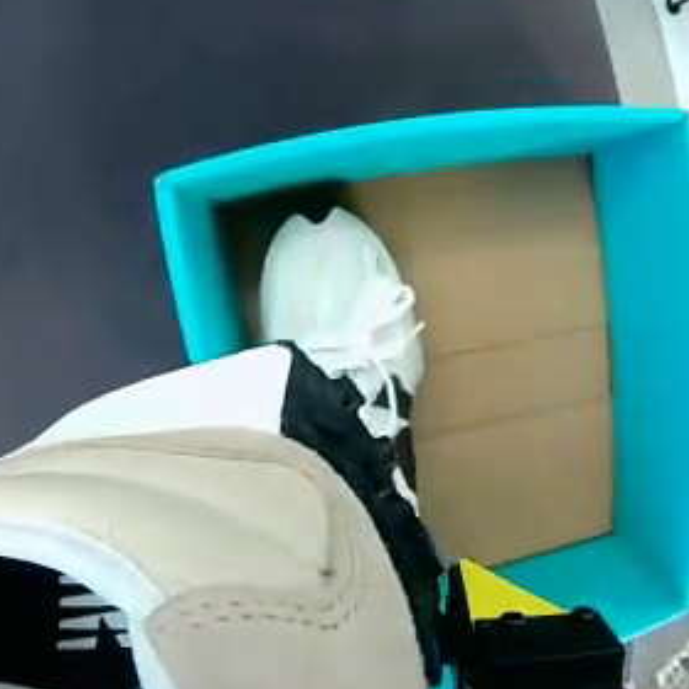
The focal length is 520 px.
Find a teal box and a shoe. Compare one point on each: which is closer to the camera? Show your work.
Teal box: at (636, 574), depth ≈ 40.3 cm
Shoe: at (335, 296), depth ≈ 30.8 cm
Compare the depths: 30.8 < 40.3
Closer to the camera: shoe
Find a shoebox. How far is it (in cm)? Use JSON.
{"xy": [542, 230], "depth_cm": 38.7}
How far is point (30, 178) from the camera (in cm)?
31.7
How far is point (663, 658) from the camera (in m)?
1.674
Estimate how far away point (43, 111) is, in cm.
30.4
